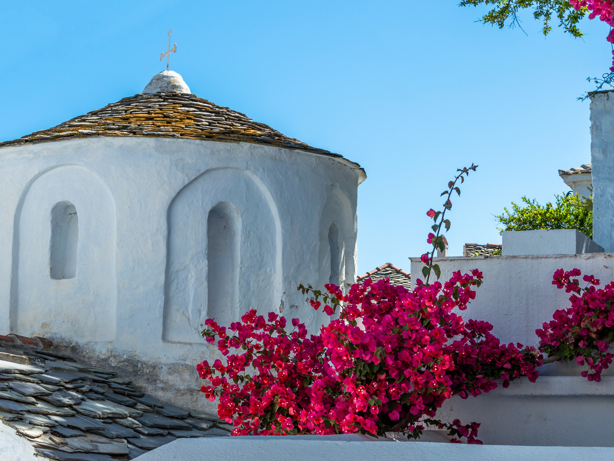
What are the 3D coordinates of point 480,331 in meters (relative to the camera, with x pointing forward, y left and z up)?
(4.65, -1.07, -0.62)

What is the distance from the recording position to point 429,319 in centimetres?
427

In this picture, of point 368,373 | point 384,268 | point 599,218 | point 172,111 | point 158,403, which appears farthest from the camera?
point 384,268

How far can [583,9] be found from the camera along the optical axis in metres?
12.9

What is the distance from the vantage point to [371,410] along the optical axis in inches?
162

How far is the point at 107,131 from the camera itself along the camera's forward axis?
1042 centimetres

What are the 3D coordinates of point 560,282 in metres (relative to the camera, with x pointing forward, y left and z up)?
(4.59, -1.55, -0.32)

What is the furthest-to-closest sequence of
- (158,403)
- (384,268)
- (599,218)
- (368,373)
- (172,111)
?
(384,268)
(172,111)
(158,403)
(599,218)
(368,373)

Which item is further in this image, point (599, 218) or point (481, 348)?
point (599, 218)

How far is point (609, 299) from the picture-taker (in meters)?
4.46

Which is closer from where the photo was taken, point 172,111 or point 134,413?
point 134,413

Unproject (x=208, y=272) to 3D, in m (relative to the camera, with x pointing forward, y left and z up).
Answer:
(10.44, 1.38, -0.59)

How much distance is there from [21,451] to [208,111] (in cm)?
665

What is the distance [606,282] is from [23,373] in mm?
6437

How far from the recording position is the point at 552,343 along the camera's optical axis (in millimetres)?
4577

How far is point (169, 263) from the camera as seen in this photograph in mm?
10174

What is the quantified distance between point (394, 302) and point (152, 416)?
5570mm

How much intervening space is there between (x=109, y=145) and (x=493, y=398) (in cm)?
727

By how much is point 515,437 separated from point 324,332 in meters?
1.45

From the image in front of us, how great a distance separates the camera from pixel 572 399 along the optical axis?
466cm

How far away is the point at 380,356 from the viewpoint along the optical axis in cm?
418

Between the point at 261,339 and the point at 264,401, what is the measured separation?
55 centimetres

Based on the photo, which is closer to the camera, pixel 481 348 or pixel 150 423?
pixel 481 348
